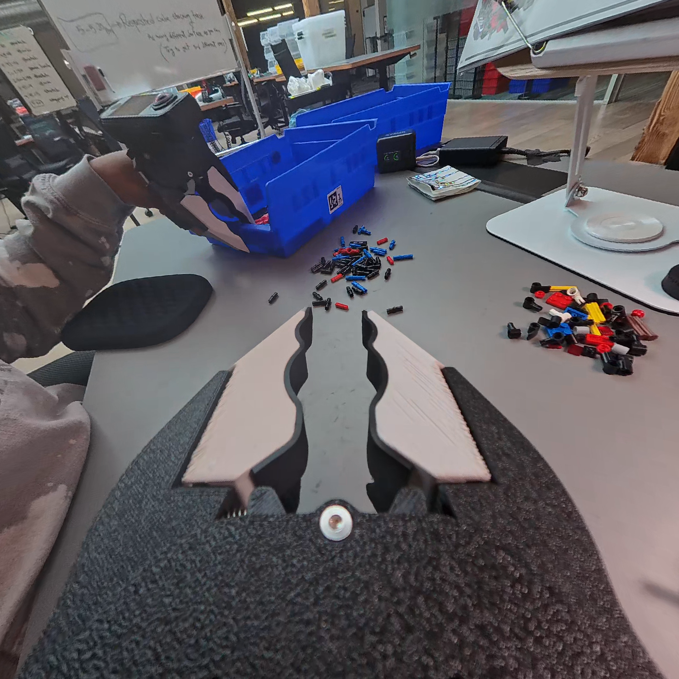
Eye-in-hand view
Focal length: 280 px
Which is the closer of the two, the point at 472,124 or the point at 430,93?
the point at 430,93

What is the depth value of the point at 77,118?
334 centimeters

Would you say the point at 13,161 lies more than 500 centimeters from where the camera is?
nope

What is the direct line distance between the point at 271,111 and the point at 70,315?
586 centimeters

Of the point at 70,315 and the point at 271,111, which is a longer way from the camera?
the point at 271,111

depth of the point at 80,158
380 centimeters

